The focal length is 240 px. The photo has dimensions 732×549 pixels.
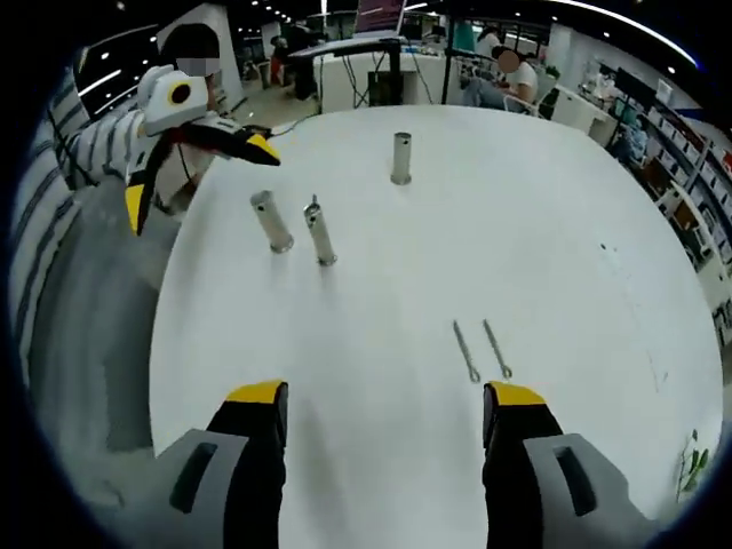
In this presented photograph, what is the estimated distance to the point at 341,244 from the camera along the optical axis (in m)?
0.23

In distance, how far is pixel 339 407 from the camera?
15.4 cm

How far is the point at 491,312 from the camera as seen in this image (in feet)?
0.62

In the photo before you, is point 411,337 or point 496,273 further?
point 496,273

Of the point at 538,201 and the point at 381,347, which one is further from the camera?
the point at 538,201

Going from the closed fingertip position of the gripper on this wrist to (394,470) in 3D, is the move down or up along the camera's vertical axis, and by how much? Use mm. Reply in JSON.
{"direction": "down", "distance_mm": 70}

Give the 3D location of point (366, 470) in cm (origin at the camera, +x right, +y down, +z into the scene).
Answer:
(-0.8, 13.2, 12.9)

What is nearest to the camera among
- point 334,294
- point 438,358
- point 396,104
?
point 438,358

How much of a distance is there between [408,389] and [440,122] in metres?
0.47

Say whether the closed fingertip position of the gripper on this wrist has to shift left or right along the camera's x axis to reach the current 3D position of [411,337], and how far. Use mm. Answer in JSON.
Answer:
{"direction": "right", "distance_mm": 22}

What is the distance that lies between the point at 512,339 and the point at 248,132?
0.33m

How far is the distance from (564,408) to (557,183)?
13.71 inches

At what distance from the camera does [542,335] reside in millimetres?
175

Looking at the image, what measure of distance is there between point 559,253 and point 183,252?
463mm

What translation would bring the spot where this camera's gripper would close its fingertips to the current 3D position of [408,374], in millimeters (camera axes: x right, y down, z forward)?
(19, 8, 41)

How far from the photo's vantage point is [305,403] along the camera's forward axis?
155 mm

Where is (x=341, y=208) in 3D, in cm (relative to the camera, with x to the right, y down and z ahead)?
(-4.0, -7.9, 26.0)

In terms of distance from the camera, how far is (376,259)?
0.727 feet

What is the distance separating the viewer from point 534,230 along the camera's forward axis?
0.24 meters

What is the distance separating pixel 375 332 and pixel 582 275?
24.5 cm

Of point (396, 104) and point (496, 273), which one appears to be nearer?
point (496, 273)

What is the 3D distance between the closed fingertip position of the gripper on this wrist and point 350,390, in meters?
0.05

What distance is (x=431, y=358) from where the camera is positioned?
0.17m

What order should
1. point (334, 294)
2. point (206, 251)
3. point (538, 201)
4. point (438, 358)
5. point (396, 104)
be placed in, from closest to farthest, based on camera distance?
1. point (438, 358)
2. point (334, 294)
3. point (206, 251)
4. point (538, 201)
5. point (396, 104)

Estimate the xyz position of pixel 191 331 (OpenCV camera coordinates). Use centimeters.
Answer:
(-18.3, 5.1, 18.3)

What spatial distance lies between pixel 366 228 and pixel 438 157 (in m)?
0.18

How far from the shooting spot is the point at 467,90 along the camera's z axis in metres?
1.47
